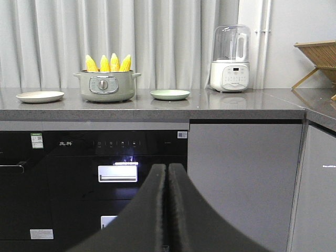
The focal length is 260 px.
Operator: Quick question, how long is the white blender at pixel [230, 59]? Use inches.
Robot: 13.9 inches
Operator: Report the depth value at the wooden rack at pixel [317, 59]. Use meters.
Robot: 1.458 meters
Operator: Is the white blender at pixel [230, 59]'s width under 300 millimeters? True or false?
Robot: true
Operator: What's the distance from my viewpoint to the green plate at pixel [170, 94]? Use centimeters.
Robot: 125.4 centimeters
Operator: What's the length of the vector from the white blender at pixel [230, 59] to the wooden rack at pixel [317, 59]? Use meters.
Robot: 0.500 meters
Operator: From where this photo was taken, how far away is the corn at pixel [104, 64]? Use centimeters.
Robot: 124.4 centimeters
